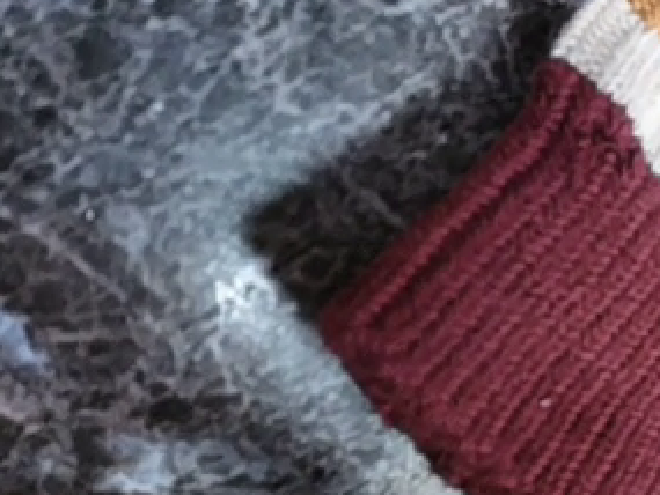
pixel (478, 135) camera range: 90 millimeters
pixel (66, 75) depth estimate: 68 millimeters
measured depth of pixel (195, 294): 82 millimeters
pixel (401, 204) distance to camera: 89 millimeters
direct distance pixel (450, 218)–pixel (195, 294): 27 millimeters
pixel (144, 403) distance to camera: 85 millimeters
measured depth of pixel (450, 218): 78 millimeters
pixel (640, 26) distance from viewpoint: 80 millimeters
